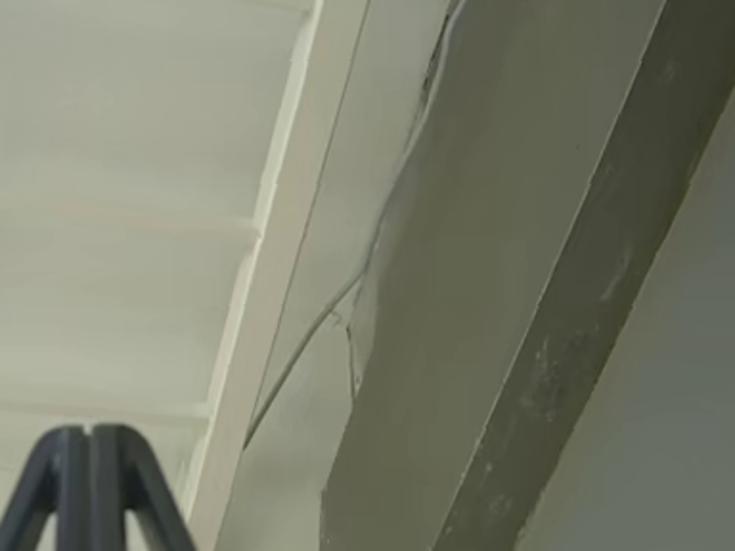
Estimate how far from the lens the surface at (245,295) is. 860 millimetres
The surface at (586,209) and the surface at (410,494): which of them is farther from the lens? the surface at (410,494)
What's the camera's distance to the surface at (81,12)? 952 millimetres
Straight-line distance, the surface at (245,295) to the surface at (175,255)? 243 millimetres
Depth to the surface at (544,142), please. 818 millimetres
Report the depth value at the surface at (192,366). 1103 millimetres
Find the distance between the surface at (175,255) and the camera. 1073 millimetres
